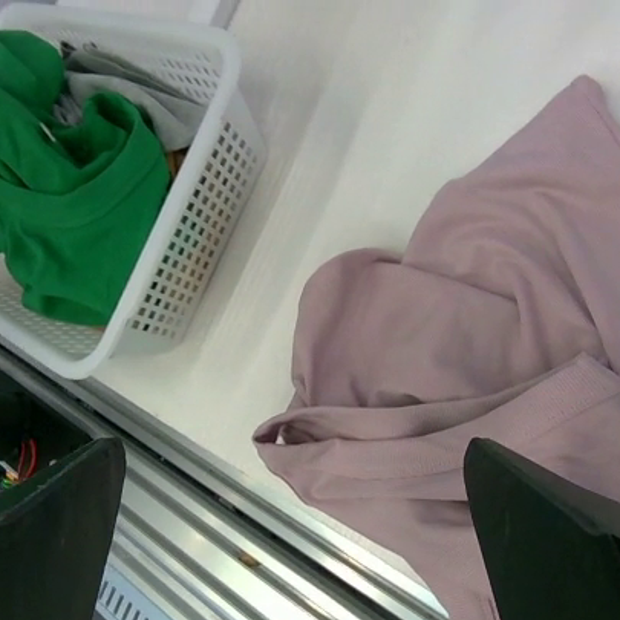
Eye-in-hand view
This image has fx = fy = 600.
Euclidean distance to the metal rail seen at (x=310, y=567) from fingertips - 291 millimeters.
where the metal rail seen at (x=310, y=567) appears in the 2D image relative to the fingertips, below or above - Below.
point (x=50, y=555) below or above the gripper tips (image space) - Below.
